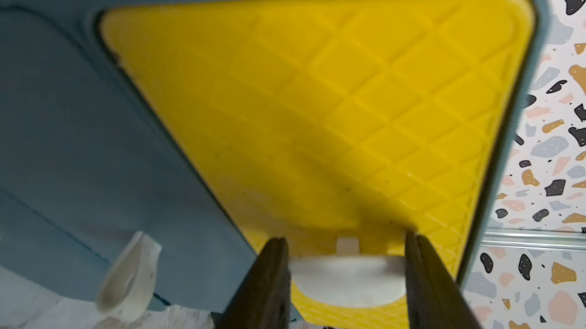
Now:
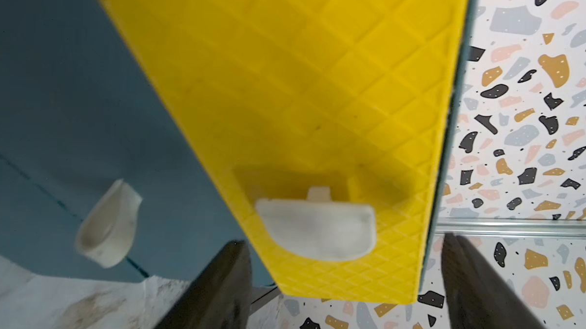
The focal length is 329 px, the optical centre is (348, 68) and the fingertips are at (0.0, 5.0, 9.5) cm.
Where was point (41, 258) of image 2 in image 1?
[68, 285]
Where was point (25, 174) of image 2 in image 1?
[49, 221]
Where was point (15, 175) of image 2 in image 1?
[40, 221]
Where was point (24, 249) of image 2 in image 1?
[52, 278]
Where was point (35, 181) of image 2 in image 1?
[59, 227]
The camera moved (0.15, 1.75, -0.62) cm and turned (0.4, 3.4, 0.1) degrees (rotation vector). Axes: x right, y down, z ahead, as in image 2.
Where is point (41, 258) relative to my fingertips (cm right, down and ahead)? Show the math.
Match in image 1: (68, 285)
Lens distortion: small
Corrected for the turn = (68, 285) rotated by (-0.4, -3.4, -0.1) degrees = (31, 301)
Disparity in y = 301 − 258 = 43 px
Pixels from centre = 301 − 68 = 233 px
Depth = (focal length × move down − pixels from centre × move ahead) / disparity = (329 × 1.75 − 233 × (-0.62)) / 43 = (575.75 − (-144.46)) / 43 = 720.21 / 43 = 16.7 cm
Right of the camera ≈ -15.7 cm
Down from the camera ≈ 9.0 cm
Offset = (right, down, depth) − fingertips = (-15.7, 9.0, 16.7) − (0.0, 5.0, 9.5) = (-15.7, 4.0, 7.2) cm
Between the fingers? no
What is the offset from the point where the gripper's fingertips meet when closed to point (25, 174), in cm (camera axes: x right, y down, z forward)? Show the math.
Match in image 1: (49, 221)
Lens distortion: small
Corrected for the turn = (49, 221) rotated by (-0.4, -3.4, -0.1) degrees = (10, 234)
Disparity in y = 234 − 174 = 60 px
Pixels from centre = 234 − 68 = 166 px
Depth = (focal length × move down − pixels from centre × move ahead) / disparity = (329 × 1.75 − 166 × (-0.62)) / 60 = (575.75 − (-102.92)) / 60 = 678.67 / 60 = 11.3 cm
Right of the camera ≈ -11.1 cm
Down from the camera ≈ 3.4 cm
Offset = (right, down, depth) − fingertips = (-11.1, 3.4, 11.3) − (0.0, 5.0, 9.5) = (-11.1, -1.6, 1.8) cm
Between the fingers? no
